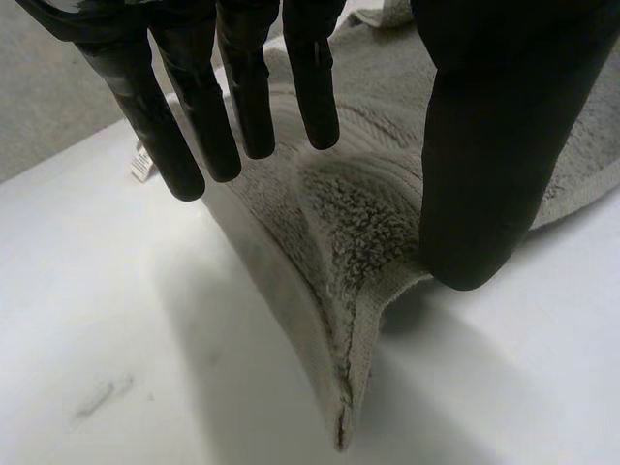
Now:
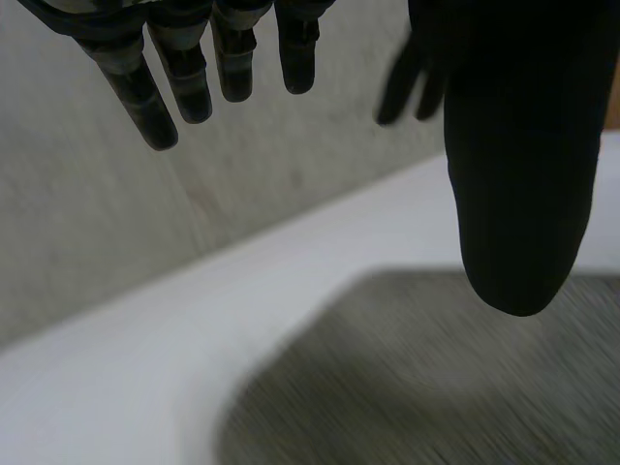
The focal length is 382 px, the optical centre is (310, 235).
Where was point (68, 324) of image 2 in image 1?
[106, 129]
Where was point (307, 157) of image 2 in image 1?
out of view
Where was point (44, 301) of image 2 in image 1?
[78, 109]
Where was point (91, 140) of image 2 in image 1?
out of view
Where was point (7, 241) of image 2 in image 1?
[28, 42]
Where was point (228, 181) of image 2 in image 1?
out of view
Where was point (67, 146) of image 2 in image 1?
out of view
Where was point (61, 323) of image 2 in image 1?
[99, 130]
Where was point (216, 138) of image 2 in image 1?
out of view
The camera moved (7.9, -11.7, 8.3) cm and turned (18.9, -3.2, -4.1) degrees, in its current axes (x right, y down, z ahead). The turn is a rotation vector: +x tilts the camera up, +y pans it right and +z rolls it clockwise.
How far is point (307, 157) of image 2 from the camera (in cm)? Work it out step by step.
In image 1: out of view, so can't triangulate
Estimated depth ≈ 73.6 cm
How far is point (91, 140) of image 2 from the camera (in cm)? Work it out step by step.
In image 1: out of view, so can't triangulate
Estimated depth ≈ 56.7 cm
